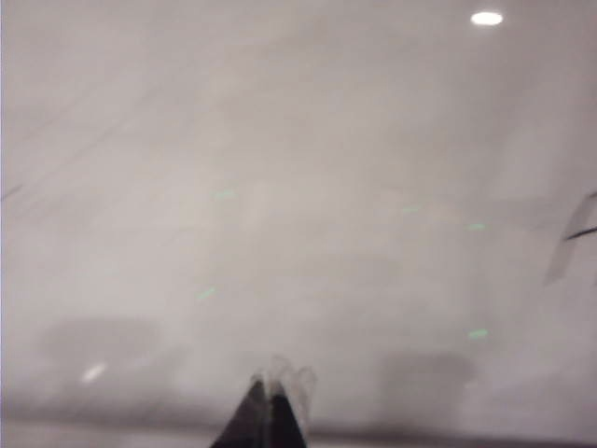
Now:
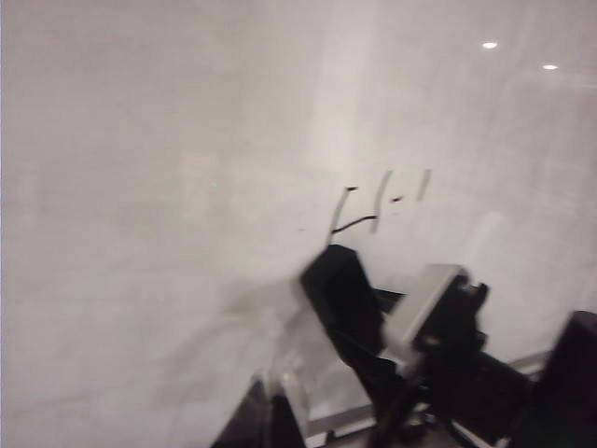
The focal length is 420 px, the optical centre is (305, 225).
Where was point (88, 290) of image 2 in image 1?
[351, 242]
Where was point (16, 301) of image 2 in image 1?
[303, 239]
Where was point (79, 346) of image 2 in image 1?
[335, 288]
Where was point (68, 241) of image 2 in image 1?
[347, 198]
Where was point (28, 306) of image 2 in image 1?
[309, 245]
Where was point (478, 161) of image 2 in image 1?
out of view
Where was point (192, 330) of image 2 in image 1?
[421, 300]
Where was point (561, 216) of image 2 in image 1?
out of view
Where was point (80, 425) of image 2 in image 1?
[320, 358]
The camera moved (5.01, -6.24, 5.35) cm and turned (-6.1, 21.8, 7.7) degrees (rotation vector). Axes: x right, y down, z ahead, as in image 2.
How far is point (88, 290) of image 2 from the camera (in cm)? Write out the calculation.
In image 1: (351, 242)
Lens distortion: small
With the camera's turn undone = (351, 242) rotated by (6.1, -21.8, -7.7) degrees = (187, 201)
Shift in x = 187 - 88 = 99 px
Pixels from centre = 187 - 305 = -118 px
Depth = (focal length * move right - pixels from centre * move ahead) / shift = (420 * 5.01 - (-118) * 5.35) / 99 = (2104.2 - (-631.3)) / 99 = 2735.5 / 99 = 27.6 cm
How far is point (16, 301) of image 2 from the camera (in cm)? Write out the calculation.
In image 1: (303, 239)
Lens distortion: small
With the camera's turn undone = (303, 239) rotated by (6.1, -21.8, -7.7) degrees = (134, 205)
Shift in x = 134 - 16 = 118 px
Pixels from centre = 134 - 305 = -171 px
Depth = (focal length * move right - pixels from centre * move ahead) / shift = (420 * 5.01 - (-171) * 5.35) / 118 = (2104.2 - (-914.85)) / 118 = 3019.05 / 118 = 25.6 cm
